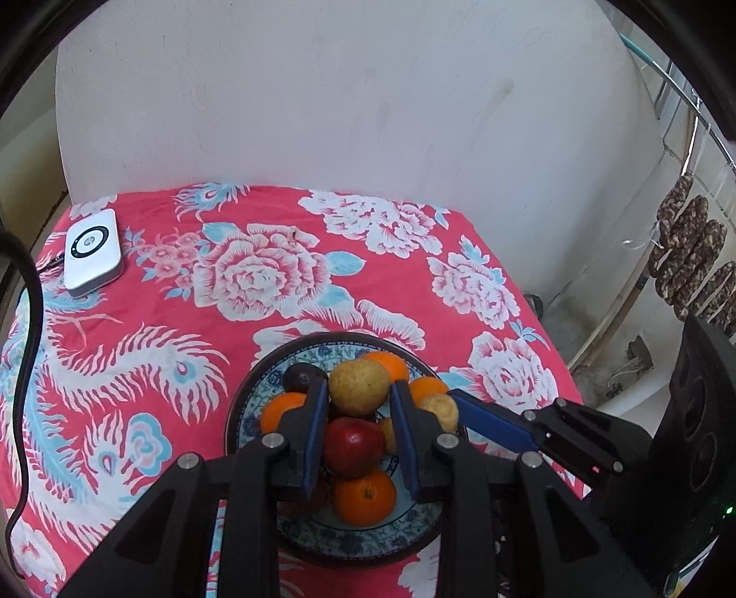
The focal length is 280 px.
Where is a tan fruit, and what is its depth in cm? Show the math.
Location: (359, 382)
Edges: (354, 359), (366, 415)
Size in the image = sqrt((366 - 354)**2 + (415 - 359)**2) = 57 px
True size ~ 2.4 cm
Distance from the camera = focal length * true size / size in the image = 280 * 2.4 / 57 = 11.8 cm
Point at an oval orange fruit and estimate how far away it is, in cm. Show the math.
Location: (397, 368)
Edges: (372, 351), (408, 380)
Size in the image = sqrt((408 - 372)**2 + (380 - 351)**2) = 46 px
True size ~ 2.8 cm
Distance from the camera = focal length * true size / size in the image = 280 * 2.8 / 46 = 17.0 cm
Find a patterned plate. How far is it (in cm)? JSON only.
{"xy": [320, 538], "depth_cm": 11.2}
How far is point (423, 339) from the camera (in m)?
0.23
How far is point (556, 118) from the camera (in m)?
0.28
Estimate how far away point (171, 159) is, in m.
0.21
